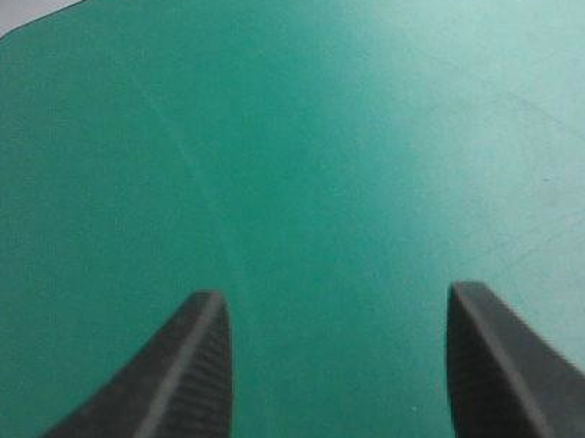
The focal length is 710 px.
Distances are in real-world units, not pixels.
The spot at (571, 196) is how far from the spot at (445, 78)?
11.5 centimetres.

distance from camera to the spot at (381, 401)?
39.5 centimetres.

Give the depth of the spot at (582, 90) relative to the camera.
42.6 centimetres.

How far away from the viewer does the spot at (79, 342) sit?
47.5 centimetres.

